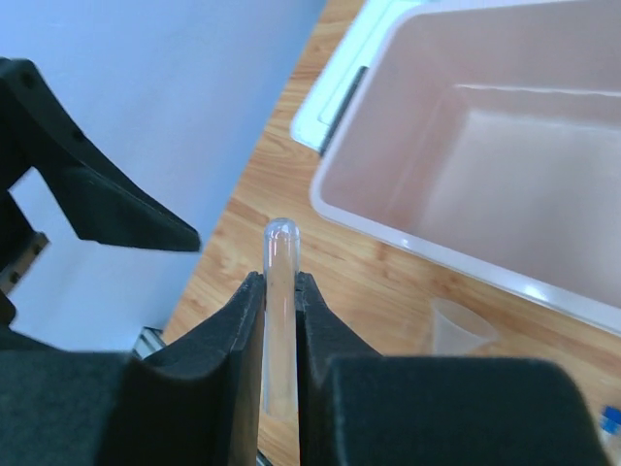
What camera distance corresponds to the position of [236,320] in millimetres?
98

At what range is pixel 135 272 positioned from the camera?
0.69 m

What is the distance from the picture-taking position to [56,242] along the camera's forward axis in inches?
23.30

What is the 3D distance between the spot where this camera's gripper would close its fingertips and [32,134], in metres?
0.14

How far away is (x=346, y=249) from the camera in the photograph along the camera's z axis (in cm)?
52.0

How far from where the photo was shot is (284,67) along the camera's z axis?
76.2cm

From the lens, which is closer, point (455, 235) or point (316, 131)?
point (455, 235)

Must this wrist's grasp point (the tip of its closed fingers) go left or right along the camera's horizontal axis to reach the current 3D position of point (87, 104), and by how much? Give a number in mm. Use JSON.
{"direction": "left", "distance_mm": 298}

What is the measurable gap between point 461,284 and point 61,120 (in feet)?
1.20

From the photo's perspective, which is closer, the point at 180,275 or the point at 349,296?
the point at 349,296

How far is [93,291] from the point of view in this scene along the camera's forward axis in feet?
2.15

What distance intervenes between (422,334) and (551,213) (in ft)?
0.55

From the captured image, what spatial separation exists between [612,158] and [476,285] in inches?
6.34

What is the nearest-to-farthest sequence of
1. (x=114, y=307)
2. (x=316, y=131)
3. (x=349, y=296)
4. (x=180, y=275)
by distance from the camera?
(x=349, y=296) → (x=316, y=131) → (x=114, y=307) → (x=180, y=275)

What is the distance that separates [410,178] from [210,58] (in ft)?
1.32

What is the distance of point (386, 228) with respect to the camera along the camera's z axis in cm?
32.2

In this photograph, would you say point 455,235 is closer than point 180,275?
Yes

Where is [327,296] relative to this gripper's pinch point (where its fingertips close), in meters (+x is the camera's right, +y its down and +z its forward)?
(0.031, 0.059, 0.365)

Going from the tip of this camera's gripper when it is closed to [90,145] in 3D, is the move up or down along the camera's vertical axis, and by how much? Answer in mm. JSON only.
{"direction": "up", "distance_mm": 63}

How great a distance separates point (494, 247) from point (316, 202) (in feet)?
0.59

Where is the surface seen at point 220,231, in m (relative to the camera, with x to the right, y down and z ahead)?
(-0.150, -0.003, 0.695)

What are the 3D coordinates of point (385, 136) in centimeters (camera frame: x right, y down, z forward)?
(7.5, -9.6, 41.8)

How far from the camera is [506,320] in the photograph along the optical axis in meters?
0.38

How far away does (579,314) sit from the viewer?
227 millimetres

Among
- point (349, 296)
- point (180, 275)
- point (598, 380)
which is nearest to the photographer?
point (598, 380)

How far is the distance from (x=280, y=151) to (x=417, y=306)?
34.4 cm

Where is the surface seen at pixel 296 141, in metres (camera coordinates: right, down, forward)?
(-0.022, -0.143, 0.651)
